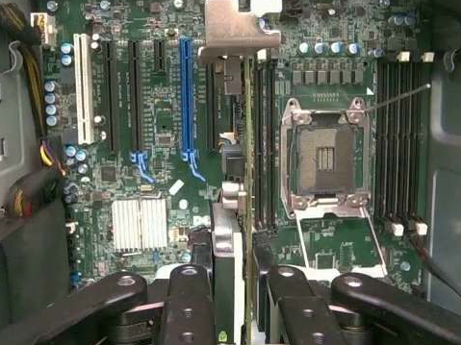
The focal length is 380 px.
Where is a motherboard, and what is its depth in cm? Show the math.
Location: (147, 117)
Opposite edges: (49, 128), (427, 123)
Size in pixels = sqrt((427 - 49)^2 + (128 - 123)^2) = 378 px
Actual size: about 31.7 cm
Distance = focal length * actual size / size in pixels = 380 * 31.7 / 378 = 31.9 cm
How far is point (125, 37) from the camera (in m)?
0.304
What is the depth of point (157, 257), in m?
0.319
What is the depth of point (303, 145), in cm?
31.7
